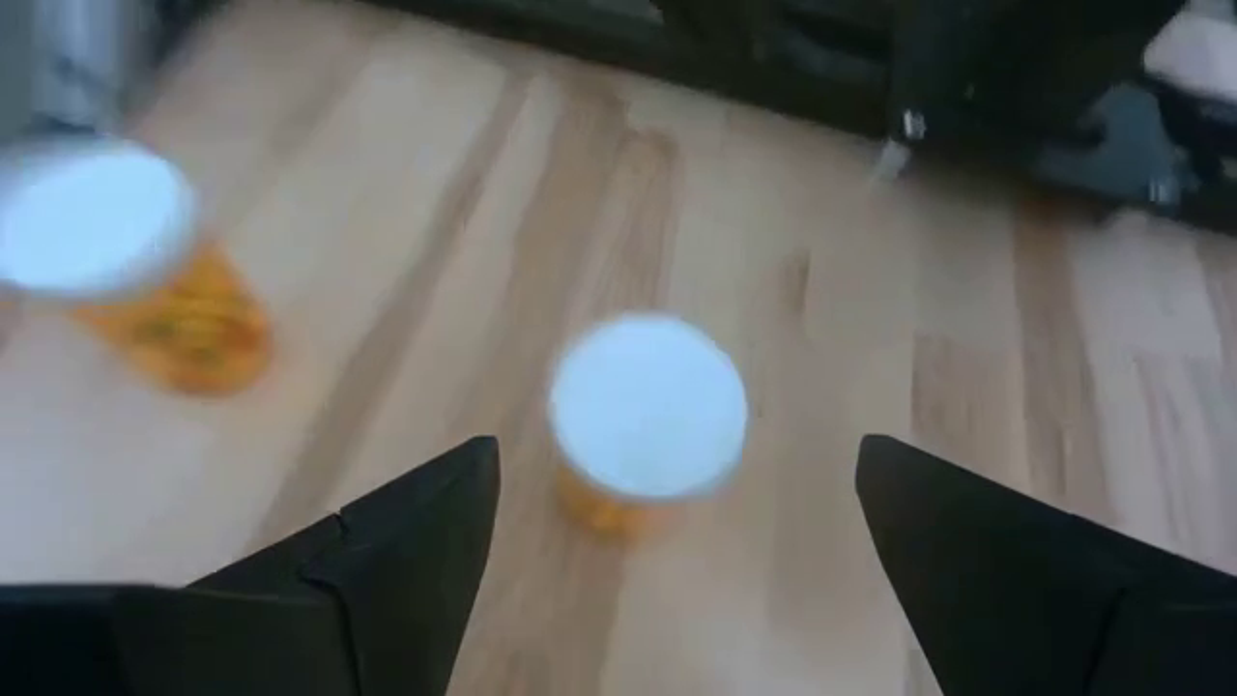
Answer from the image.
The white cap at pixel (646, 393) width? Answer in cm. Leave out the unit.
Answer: 4.3
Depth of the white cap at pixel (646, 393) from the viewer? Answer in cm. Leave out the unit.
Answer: 13.9
